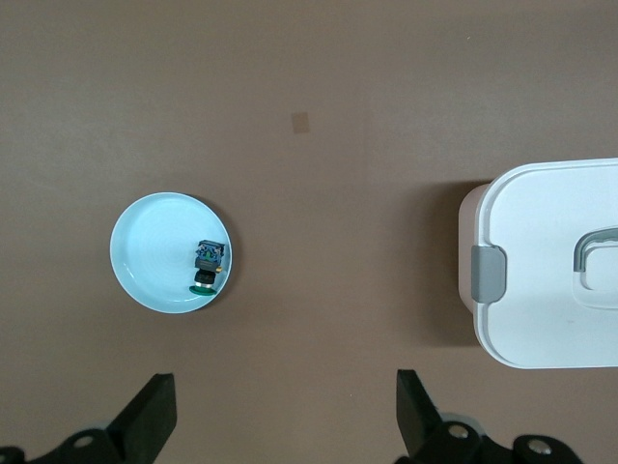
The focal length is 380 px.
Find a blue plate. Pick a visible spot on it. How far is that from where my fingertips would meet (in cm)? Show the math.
Where the fingertips would meet: pixel (288, 377), depth ≈ 16.4 cm
Blue plate: pixel (157, 234), depth ≈ 56.9 cm
Forward = object depth − fingertip depth = 56.9 − 16.4 = 40.5 cm
Right of the fingertips ≈ -22.5 cm
Down from the fingertips ≈ -6.5 cm
Total distance = √(forward² + right² + down²) = √(40.5² + (-22.5)² + (-6.5)²) = 46.8 cm
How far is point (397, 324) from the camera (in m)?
0.58
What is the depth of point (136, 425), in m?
0.12
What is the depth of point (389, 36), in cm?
52.7
